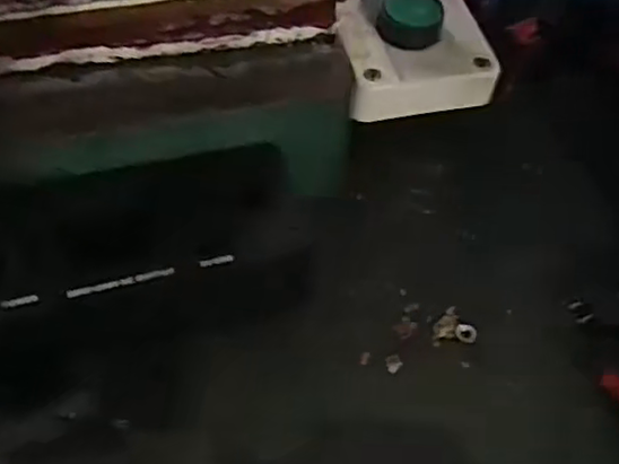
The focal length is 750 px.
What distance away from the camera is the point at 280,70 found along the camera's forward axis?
306mm

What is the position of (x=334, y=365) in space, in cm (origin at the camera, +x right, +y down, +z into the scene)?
(1.0, 5.4, 30.4)

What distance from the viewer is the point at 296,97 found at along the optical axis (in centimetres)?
30.8

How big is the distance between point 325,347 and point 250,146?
0.285ft

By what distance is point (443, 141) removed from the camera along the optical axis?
367 mm

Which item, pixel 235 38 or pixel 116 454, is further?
pixel 235 38

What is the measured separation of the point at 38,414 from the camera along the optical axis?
27.9cm

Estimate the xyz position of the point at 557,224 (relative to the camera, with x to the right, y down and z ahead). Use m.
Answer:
(0.113, -0.004, 0.341)

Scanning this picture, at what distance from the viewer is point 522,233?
33.9 centimetres

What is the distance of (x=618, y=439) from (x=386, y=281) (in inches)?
4.36

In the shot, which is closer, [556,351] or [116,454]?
[116,454]

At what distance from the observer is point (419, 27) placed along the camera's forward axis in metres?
0.329

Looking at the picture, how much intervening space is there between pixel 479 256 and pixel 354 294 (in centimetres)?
6.1

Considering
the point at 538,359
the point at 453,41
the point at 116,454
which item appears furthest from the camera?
the point at 453,41

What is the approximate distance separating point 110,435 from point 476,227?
18.0 centimetres

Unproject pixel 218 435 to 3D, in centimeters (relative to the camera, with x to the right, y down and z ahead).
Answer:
(-3.4, 7.5, 28.3)

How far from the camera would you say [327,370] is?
0.302m

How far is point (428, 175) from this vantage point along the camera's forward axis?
35.9cm

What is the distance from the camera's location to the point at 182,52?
1.005 feet

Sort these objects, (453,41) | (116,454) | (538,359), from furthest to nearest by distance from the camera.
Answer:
(453,41) → (538,359) → (116,454)

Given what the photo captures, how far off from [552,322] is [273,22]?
0.169 metres

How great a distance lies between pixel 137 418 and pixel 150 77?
0.131 meters

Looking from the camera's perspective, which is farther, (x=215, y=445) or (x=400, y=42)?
(x=400, y=42)
